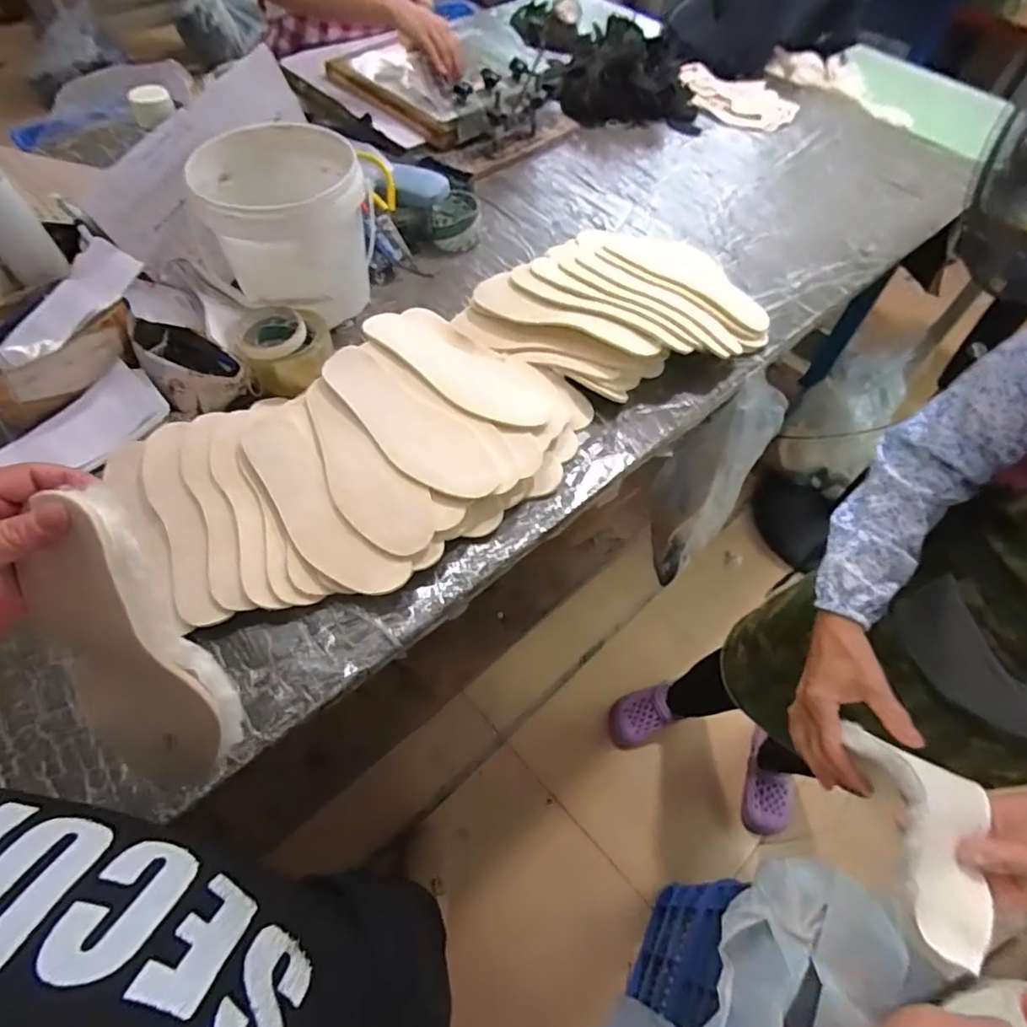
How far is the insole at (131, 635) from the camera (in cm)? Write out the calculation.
Edges: (33, 499), (206, 780)
True size ≈ 22.2 cm
Size in pixels = √((206 - 33)² + (780 - 499)²) = 330 px
Focal length ≈ 590 px
Depth = focal length × true size / size in pixels = 590 × 22.2 / 330 = 39.7 cm
